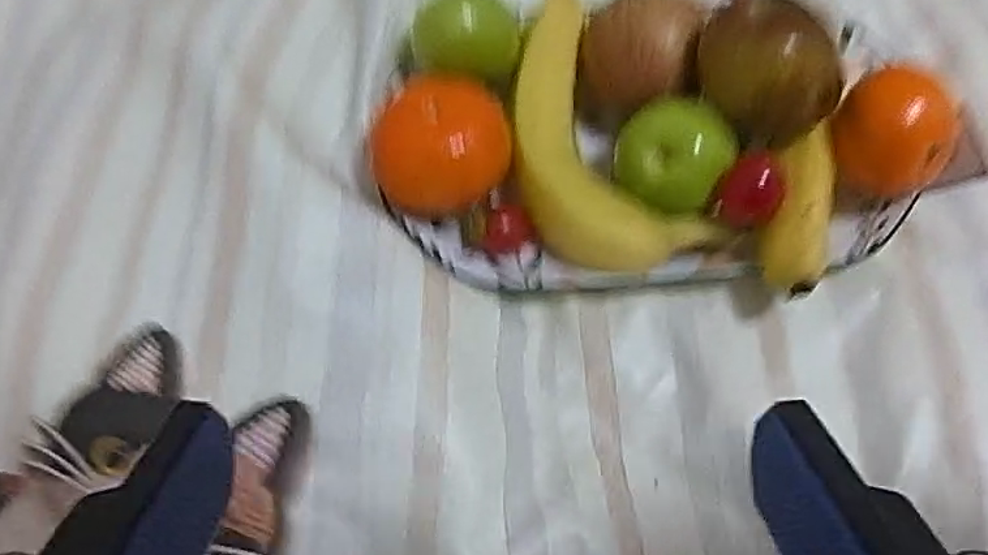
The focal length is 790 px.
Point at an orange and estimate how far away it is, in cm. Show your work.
Location: (442, 134)
Opposite edges: (369, 145), (512, 145)
Size in the image = 512 - 369 = 143 px
True size ≈ 6.2 cm
Depth = focal length · true size / size in the image = 790 · 6.2 / 143 = 34.3 cm
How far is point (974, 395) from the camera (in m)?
0.29
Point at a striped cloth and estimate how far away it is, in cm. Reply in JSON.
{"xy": [116, 128], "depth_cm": 35.7}
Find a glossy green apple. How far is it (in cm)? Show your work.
Location: (674, 151)
Opposite edges: (642, 200), (705, 102)
Size in the image = √((705 - 642)² + (200 - 102)²) = 117 px
True size ≈ 5.0 cm
Depth = focal length · true size / size in the image = 790 · 5.0 / 117 = 33.8 cm
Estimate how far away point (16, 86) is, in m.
0.39
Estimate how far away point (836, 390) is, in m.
0.31
